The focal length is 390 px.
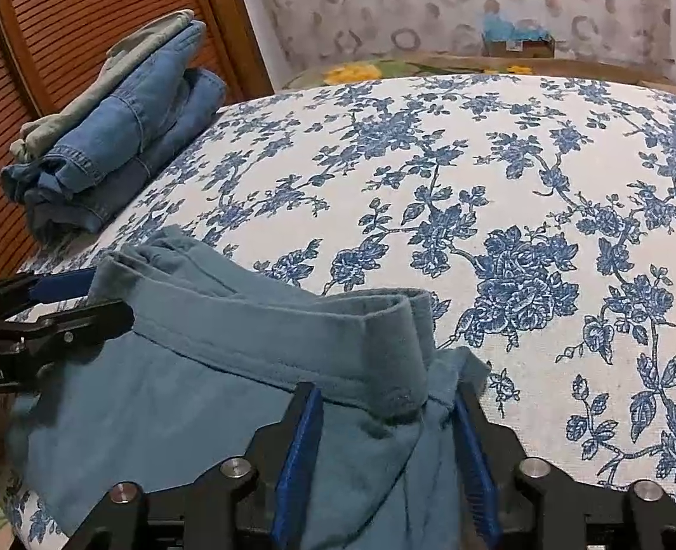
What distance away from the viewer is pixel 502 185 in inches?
8.21

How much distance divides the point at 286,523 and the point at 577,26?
2105 mm

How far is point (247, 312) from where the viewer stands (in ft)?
0.527

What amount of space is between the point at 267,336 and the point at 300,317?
0.016 m

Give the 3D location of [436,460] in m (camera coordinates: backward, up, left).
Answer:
(-0.109, -0.056, -0.029)

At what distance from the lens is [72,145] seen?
289mm

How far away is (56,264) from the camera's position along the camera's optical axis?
0.337 m

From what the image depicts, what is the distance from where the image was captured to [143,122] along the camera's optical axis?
0.339 metres

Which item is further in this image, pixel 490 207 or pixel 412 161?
pixel 412 161

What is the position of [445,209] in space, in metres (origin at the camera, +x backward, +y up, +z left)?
(-0.206, 0.035, -0.057)

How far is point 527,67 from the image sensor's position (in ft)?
3.355

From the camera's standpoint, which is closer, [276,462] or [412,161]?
[276,462]

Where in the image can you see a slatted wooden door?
[7, 21]

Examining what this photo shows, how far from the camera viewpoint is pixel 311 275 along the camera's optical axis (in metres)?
0.199

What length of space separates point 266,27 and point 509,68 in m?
1.571

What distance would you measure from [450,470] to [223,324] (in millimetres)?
107

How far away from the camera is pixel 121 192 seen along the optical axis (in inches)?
13.69

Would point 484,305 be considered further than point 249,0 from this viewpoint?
No
